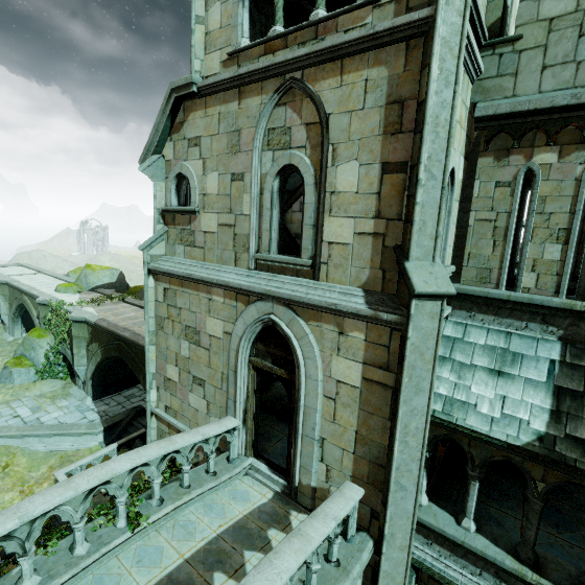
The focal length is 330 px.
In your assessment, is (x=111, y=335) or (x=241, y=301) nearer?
(x=241, y=301)

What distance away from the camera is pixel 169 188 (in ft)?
29.5

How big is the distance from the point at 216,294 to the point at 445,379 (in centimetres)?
539

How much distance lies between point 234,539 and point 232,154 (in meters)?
7.83

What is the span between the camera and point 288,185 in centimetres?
883

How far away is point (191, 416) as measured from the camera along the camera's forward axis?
945 cm

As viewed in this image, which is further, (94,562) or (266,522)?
(266,522)

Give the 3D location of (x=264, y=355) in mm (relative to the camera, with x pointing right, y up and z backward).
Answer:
(-641, -1419, -7625)

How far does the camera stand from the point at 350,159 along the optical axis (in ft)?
19.5

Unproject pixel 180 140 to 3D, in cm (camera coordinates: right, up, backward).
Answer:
(-296, 401, -854)

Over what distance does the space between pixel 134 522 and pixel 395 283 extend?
19.8 feet

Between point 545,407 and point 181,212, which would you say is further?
point 181,212

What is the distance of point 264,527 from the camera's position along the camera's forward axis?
265 inches

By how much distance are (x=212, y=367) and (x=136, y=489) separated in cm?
299

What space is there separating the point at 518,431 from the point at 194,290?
24.3 ft

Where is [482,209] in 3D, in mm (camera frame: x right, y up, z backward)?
(3944, 1747, -7060)

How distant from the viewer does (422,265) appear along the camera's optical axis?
5385 mm

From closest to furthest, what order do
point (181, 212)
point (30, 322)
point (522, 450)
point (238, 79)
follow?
point (522, 450) < point (238, 79) < point (181, 212) < point (30, 322)

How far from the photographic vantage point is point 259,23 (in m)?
8.84

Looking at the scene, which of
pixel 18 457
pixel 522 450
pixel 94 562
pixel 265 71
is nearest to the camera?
pixel 94 562

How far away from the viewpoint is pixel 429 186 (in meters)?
5.21

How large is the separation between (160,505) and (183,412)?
134 inches

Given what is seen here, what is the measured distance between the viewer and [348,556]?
604 cm
